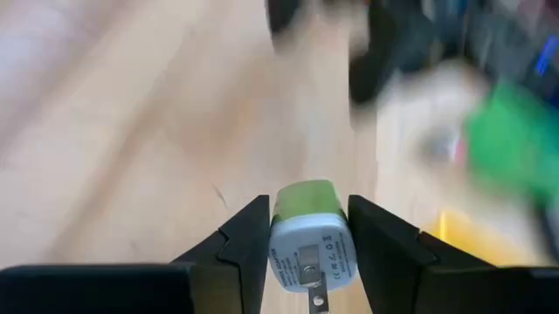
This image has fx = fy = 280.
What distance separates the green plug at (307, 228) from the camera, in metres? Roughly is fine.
0.09
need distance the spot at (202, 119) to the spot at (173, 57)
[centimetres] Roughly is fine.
5
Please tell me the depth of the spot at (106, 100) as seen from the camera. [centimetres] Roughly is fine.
16
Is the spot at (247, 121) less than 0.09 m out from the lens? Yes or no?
No.
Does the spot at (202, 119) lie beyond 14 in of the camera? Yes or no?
No.
